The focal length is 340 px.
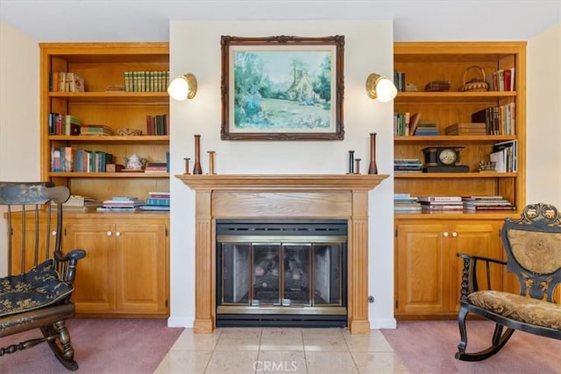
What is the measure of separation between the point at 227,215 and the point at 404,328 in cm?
167

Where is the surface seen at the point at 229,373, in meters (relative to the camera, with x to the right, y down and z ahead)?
(-0.31, 1.12, 2.03)

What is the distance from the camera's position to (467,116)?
10.9 feet

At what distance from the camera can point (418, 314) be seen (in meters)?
2.84

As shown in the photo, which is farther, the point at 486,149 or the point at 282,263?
the point at 486,149

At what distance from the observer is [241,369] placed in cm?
208

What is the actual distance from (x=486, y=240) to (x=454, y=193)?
25.1 inches

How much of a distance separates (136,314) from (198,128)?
64.5 inches

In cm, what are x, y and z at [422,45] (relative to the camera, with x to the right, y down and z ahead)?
(126, -125, 300)

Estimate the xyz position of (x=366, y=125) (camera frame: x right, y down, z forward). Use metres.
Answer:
(0.69, -0.49, 2.71)

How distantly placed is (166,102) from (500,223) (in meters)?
3.17

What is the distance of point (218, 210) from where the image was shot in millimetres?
2625

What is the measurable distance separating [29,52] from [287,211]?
266 centimetres

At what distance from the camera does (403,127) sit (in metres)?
3.01

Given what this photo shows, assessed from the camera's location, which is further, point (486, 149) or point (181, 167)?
point (486, 149)

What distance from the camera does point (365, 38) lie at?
270 cm

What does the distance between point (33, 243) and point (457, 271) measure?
3582mm

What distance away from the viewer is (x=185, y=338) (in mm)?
2500

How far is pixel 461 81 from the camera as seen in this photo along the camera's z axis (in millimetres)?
3311

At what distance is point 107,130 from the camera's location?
318 cm
